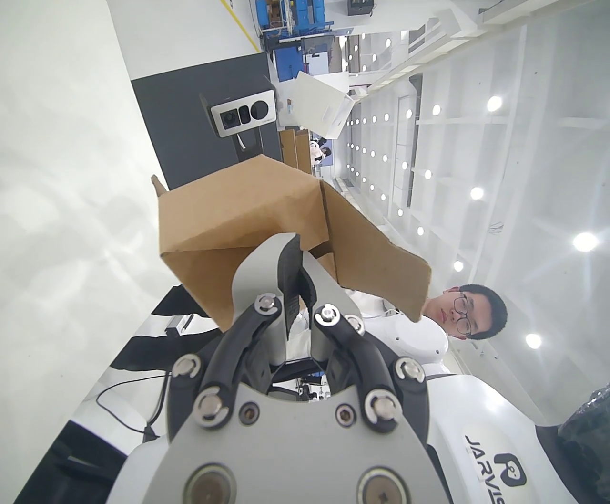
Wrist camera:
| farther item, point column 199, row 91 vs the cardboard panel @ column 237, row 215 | point column 199, row 91 |
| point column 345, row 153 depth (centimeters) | 736.2 |
